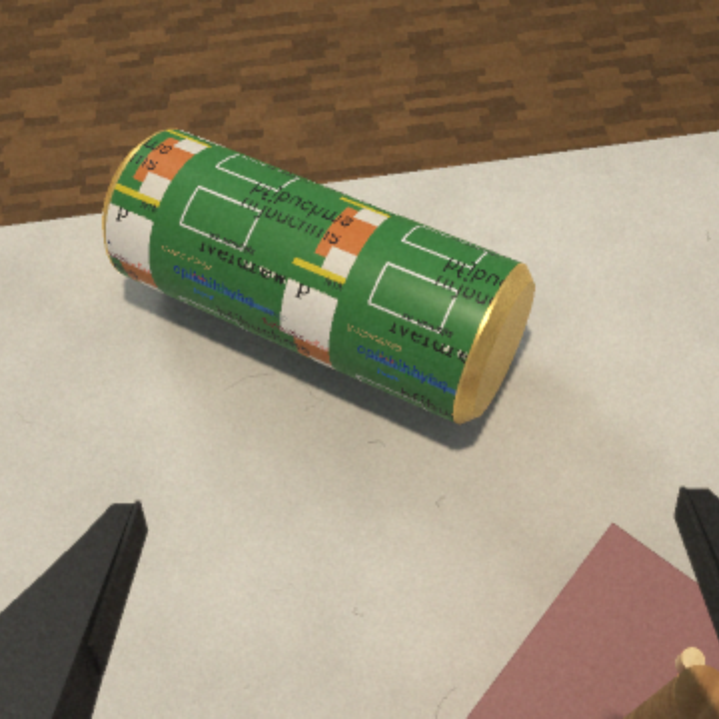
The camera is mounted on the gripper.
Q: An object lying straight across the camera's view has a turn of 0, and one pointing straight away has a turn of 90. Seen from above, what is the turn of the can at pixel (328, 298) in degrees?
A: 29
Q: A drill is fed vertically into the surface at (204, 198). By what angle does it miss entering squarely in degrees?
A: 12
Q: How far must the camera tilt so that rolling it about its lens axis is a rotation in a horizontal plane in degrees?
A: 30
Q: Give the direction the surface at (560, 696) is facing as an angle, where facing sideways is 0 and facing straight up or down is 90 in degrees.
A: 90
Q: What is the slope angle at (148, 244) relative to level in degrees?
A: 57
